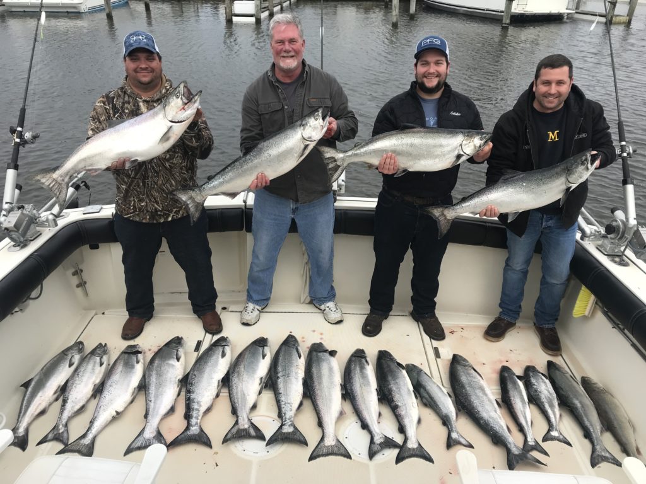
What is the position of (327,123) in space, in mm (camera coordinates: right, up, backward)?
(32, 791, -2922)

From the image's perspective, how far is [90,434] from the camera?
2.83 meters

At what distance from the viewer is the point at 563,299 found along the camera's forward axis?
389 centimetres

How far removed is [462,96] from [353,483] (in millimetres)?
2792

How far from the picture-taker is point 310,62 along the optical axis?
60.3ft

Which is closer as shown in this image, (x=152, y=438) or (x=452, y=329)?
(x=152, y=438)

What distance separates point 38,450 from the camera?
2.79 m

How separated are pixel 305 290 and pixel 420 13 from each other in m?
37.0

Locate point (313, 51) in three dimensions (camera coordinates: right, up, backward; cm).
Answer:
(-43, 903, -2073)

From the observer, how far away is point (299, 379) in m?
3.22

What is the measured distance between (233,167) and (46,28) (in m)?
31.0

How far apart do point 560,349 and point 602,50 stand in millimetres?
24944

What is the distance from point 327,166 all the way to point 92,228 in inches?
83.6

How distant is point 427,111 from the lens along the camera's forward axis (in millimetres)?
3287

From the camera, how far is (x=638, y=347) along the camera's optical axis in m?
3.05

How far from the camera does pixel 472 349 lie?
149 inches

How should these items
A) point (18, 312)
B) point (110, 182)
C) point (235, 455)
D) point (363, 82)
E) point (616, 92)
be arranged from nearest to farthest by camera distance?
point (235, 455)
point (18, 312)
point (616, 92)
point (110, 182)
point (363, 82)

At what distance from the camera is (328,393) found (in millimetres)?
3119

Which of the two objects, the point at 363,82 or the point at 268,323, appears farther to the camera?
the point at 363,82

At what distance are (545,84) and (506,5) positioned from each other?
106 ft

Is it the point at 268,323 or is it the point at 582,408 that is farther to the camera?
the point at 268,323

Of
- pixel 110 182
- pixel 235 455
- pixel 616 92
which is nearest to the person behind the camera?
pixel 235 455

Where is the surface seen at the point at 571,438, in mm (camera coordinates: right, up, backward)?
(1691, -1343, -2977)
